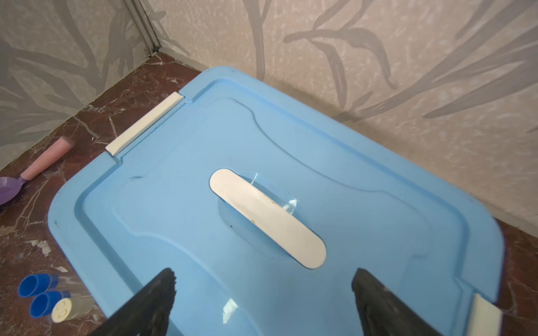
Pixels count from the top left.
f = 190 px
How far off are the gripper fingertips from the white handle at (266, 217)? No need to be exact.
6 cm

